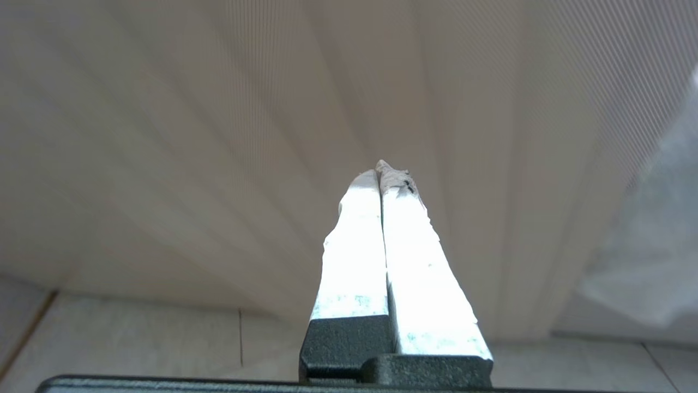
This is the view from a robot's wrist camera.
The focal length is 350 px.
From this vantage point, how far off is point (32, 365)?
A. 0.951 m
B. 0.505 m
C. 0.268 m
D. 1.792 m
A
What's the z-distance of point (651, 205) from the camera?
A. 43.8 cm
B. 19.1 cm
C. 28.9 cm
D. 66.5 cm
C
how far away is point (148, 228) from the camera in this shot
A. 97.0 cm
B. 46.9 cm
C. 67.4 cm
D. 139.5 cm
B
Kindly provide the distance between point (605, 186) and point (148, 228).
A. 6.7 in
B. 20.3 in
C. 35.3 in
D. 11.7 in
B
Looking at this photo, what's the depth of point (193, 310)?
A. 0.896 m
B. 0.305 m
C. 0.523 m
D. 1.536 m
A
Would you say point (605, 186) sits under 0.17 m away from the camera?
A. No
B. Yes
A
